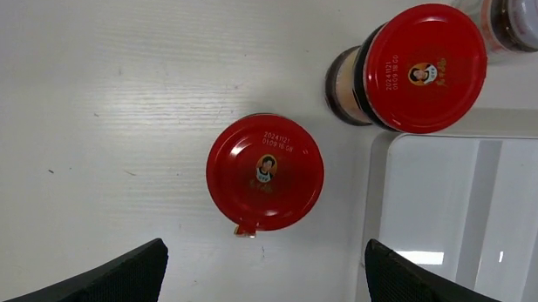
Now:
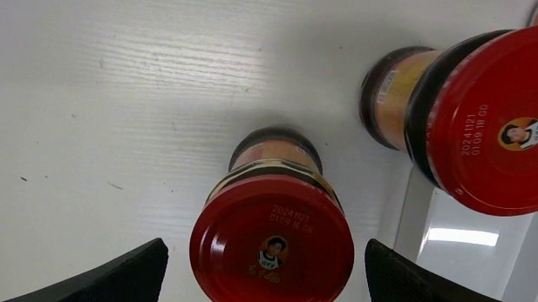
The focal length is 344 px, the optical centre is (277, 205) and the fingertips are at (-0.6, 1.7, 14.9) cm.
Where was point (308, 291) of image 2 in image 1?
[292, 199]
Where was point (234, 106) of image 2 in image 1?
[226, 101]
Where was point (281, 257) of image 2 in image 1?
[272, 171]
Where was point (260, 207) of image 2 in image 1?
[255, 134]
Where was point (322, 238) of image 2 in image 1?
[300, 155]
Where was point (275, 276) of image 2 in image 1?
[268, 187]
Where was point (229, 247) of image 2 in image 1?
[235, 165]
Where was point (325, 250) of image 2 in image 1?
[303, 165]
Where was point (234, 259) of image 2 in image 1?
[239, 177]
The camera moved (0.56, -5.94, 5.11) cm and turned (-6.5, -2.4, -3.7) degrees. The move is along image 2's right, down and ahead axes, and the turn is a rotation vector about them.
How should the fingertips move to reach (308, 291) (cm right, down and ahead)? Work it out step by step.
In image 1: (292, 199)
Lens distortion: small
Corrected for the turn = (292, 199) rotated by (6.5, 2.4, 3.7) degrees = (308, 161)
Parallax in y = 161 - 291 = -130 px
Pixels from centre = 161 - 205 = -44 px
Depth = (focal length * move down - pixels from centre * move ahead) / parallax = (344 * (-5.94) - (-44) * 5.11) / (-130) = (-2043.36 - (-224.84)) / (-130) = -1818.52 / (-130) = 14.0 cm
Right of the camera = (x - centre x) * depth / focal length = (308 - 277) * 14.0 / 344 = 1.3 cm
Down from the camera = (y - centre y) * depth / focal length = (291 - 205) * 14.0 / 344 = 3.5 cm
Offset = (right, down, depth) - fingertips = (1.3, 3.5, 14.0) - (-0.6, 1.7, 14.9) = (1.9, 1.8, -0.9) cm
Would closing now pinch that exact spot? yes
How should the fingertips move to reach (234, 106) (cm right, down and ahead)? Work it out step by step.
In image 1: (226, 101)
Lens distortion: small
Corrected for the turn = (226, 101) rotated by (6.5, 2.4, 3.7) degrees = (247, 55)
Parallax in y = 55 - 106 = -51 px
Pixels from centre = 55 - 205 = -150 px
Depth = (focal length * move down - pixels from centre * move ahead) / parallax = (344 * (-5.94) - (-150) * 5.11) / (-51) = (-2043.36 - (-766.5)) / (-51) = -1276.86 / (-51) = 25.0 cm
Right of the camera = (x - centre x) * depth / focal length = (234 - 277) * 25.0 / 344 = -3.1 cm
Down from the camera = (y - centre y) * depth / focal length = (106 - 205) * 25.0 / 344 = -7.2 cm
Offset = (right, down, depth) - fingertips = (-3.1, -7.2, 25.0) - (-0.6, 1.7, 14.9) = (-2.5, -8.9, 10.1) cm
Would closing now pinch that exact spot? no
